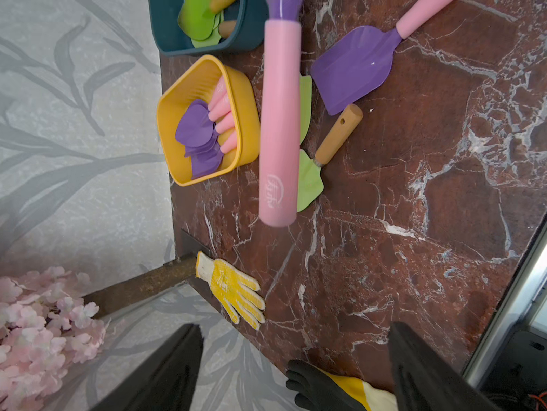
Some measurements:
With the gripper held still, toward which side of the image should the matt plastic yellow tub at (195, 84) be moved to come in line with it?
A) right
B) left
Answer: A) right
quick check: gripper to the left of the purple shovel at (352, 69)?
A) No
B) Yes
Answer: B) Yes
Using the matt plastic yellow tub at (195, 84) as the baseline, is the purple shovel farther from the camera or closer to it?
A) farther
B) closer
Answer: B) closer
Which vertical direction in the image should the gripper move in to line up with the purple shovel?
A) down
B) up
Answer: B) up
